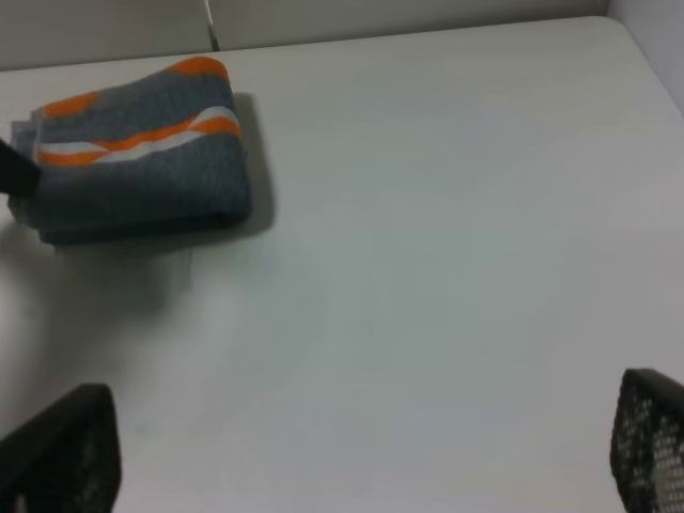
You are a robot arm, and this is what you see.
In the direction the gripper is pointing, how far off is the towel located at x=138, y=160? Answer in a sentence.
The remaining forward travel before the fingers are even with the towel is 39.3 cm.

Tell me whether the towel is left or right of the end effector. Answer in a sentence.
The lateral correction needed for the towel is to the left.

